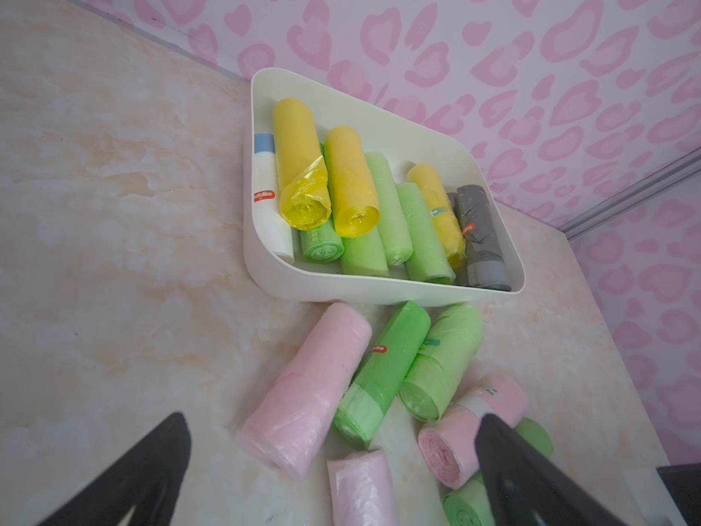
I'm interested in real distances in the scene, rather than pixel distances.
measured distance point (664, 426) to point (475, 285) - 53 centimeters.
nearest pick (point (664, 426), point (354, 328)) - Point (354, 328).
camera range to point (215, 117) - 36 centimeters.
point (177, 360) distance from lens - 23 centimeters.
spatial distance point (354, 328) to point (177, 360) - 15 centimeters.
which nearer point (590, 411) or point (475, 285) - Point (475, 285).
